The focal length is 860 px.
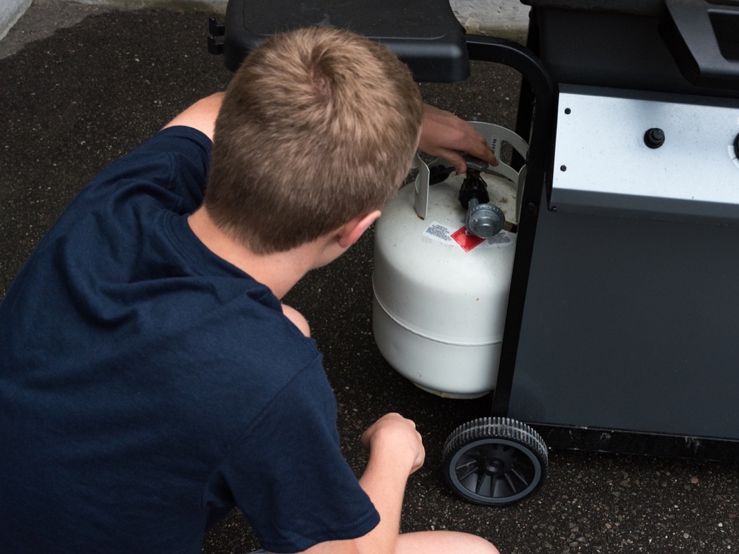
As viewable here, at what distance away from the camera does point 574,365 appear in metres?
1.65

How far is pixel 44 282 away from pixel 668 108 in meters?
0.93

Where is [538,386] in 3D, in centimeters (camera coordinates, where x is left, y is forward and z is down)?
(-34, 171, 22)

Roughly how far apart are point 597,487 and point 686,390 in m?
0.41

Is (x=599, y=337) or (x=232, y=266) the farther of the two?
(x=599, y=337)

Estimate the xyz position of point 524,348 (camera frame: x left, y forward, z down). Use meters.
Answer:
(-0.30, 1.64, 0.14)

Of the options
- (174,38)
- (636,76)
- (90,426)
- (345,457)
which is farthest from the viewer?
(174,38)

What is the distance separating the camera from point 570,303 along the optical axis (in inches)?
61.0

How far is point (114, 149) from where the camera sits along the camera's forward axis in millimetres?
2925

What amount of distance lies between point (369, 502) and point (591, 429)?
883 mm

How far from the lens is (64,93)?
10.3 feet

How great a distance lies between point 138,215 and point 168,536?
0.40 meters

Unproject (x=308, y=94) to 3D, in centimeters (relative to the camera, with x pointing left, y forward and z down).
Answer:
(7, 97, -20)

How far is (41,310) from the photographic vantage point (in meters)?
1.00

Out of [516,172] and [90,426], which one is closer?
[90,426]

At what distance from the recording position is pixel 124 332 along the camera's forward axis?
0.93 meters

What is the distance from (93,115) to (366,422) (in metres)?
1.64

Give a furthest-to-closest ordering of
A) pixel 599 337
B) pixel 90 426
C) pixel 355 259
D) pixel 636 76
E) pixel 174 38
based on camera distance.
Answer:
pixel 174 38 > pixel 355 259 > pixel 599 337 > pixel 636 76 > pixel 90 426

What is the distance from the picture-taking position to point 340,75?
38.4 inches

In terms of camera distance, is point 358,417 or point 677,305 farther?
point 358,417

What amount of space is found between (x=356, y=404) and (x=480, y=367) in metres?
0.52

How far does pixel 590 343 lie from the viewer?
1.61m

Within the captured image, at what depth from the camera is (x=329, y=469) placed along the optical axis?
98 centimetres
